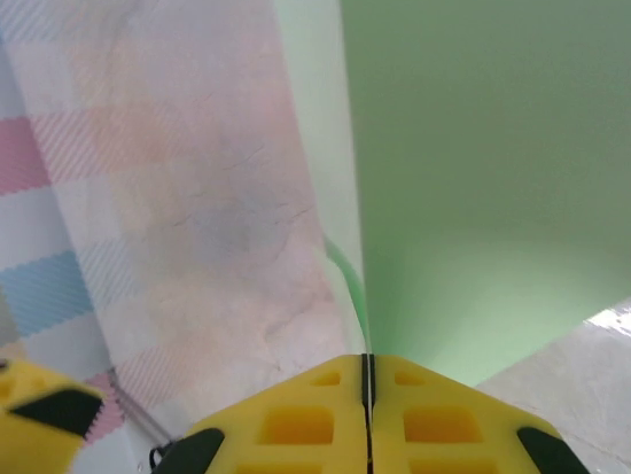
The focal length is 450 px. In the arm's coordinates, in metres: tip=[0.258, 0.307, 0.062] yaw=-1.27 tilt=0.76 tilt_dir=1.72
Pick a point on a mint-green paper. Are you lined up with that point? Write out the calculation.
Mint-green paper: at (506, 52)
Spot straight below the gripper: (495, 283)
Offset right in the image ~ 0.001 m
Offset up in the image ~ 0.063 m
Image right, in the arm's axes = (cos(yaw), sin(yaw)) = (cos(-1.27), sin(-1.27)) = (0.296, -0.955)
Image up, in the arm's axes = (-sin(yaw), cos(yaw)) = (0.955, 0.296)
Move = offset right * image right + offset up * image up = 0.001 * (0.296, -0.955) + 0.063 * (0.955, 0.296) = (0.060, 0.018) m
Goal = tip + move = (0.258, 0.307) + (0.060, 0.018) = (0.318, 0.325) m
Distance to move = sqrt(0.060**2 + 0.018**2) = 0.063 m
Lined up (within 0.02 m)? 0.063 >= 0.02, so no
